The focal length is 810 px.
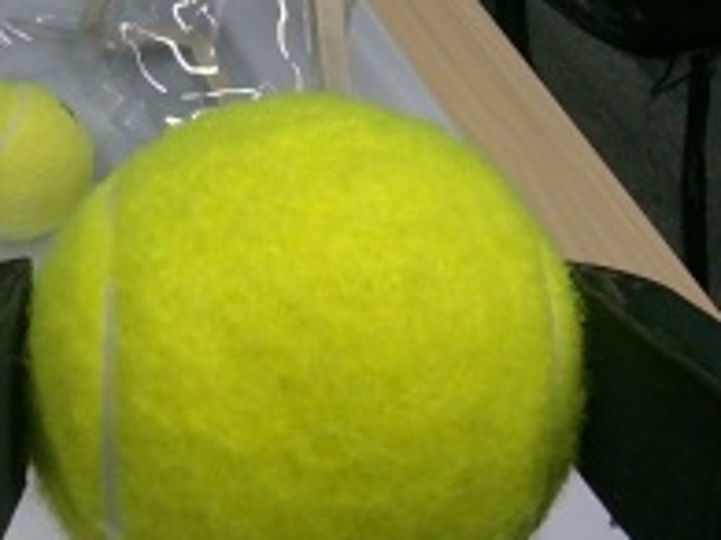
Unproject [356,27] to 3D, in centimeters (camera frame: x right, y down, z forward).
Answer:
(-0.4, -14.5, 48.7)

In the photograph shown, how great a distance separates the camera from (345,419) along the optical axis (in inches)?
2.85

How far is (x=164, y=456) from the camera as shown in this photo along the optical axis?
7.2 cm

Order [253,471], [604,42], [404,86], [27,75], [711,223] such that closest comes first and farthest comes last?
1. [253,471]
2. [27,75]
3. [404,86]
4. [711,223]
5. [604,42]

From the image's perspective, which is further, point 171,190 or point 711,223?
point 711,223

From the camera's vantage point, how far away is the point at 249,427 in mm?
72

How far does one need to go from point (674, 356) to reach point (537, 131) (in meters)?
0.444

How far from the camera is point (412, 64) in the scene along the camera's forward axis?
0.507 m

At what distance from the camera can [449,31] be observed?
534mm

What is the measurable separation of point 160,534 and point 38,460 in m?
0.019

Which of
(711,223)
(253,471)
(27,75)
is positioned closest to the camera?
(253,471)

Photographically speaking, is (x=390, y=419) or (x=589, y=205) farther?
(x=589, y=205)

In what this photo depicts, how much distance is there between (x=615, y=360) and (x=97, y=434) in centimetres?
5.4

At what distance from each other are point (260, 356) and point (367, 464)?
14mm

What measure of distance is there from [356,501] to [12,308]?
0.041 metres

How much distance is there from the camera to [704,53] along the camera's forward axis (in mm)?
1654

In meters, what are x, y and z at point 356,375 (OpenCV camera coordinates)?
(-0.001, 0.009, 0.073)

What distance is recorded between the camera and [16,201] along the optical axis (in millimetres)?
307

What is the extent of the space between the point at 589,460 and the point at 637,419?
1.1cm

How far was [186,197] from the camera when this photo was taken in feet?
0.255

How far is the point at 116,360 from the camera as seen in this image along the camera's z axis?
7.4 centimetres

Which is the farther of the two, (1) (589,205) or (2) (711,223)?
(2) (711,223)

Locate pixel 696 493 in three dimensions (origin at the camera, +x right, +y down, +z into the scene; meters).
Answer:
(0.030, 0.020, 0.078)
